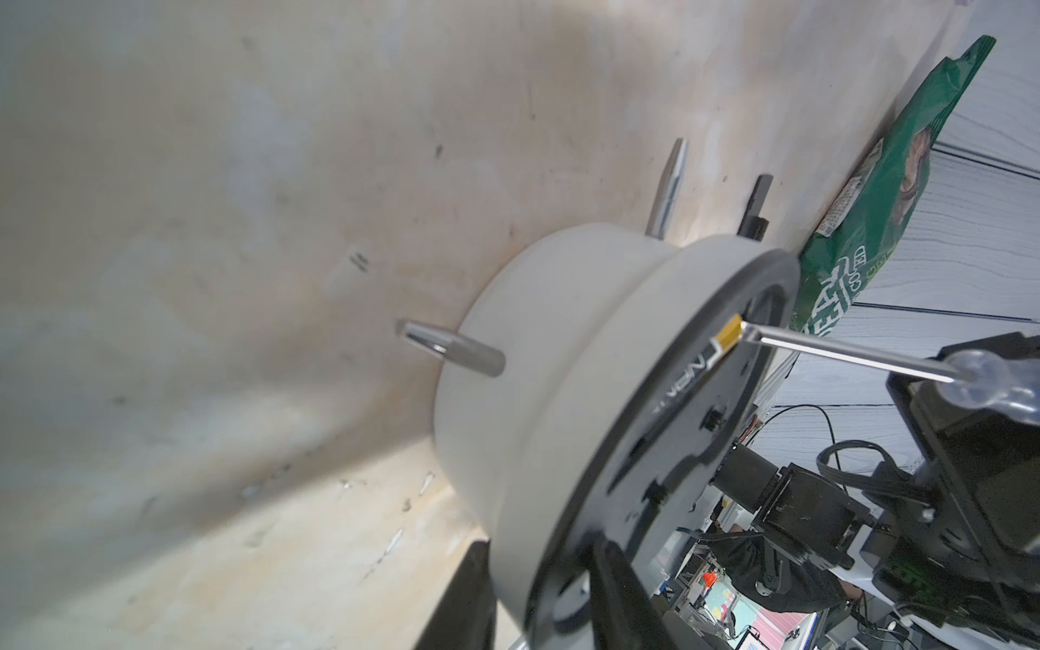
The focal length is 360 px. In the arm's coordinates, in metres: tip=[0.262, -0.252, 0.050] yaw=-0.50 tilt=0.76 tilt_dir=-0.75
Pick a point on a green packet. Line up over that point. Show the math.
Green packet: pixel (853, 240)
Where the gripper would land: (532, 549)
Offset right in the picture ~ 0.370 m
Offset up in the picture ~ -0.021 m, after correcting for the viewing angle (in raw pixels, the point is above the landing spot)
Picture right, in the arm's axes = (cos(yaw), sin(yaw)) = (cos(-0.50), sin(-0.50)) = (0.878, -0.479)
Picture up, in the arm's axes = (-sin(yaw), cos(yaw)) = (0.479, 0.878)
Move = offset right * picture right + offset up * picture up = 0.370 * (0.878, -0.479) + (-0.021) * (0.479, 0.878) = (0.315, -0.196) m
New position = tip + move = (0.262, -0.252) + (0.315, -0.196) = (0.577, -0.448) m
Length of the move = sqrt(0.315**2 + (-0.196)**2) = 0.371 m
Lined up before the move (within 0.02 m)? 0.371 >= 0.02, so no
